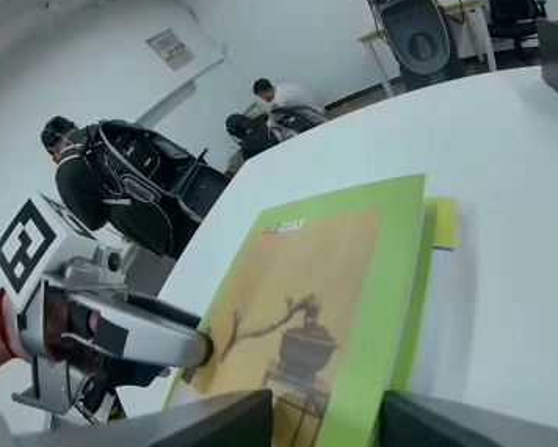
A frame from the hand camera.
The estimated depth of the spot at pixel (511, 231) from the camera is eleven centimetres.
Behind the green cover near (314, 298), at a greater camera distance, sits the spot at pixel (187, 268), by thirty-one centimetres.
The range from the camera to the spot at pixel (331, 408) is seven centimetres.
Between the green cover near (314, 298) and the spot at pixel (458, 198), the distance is fourteen centimetres.
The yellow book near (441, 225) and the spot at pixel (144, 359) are twenty-one centimetres apart.
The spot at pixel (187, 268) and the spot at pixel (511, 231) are forty-six centimetres apart.
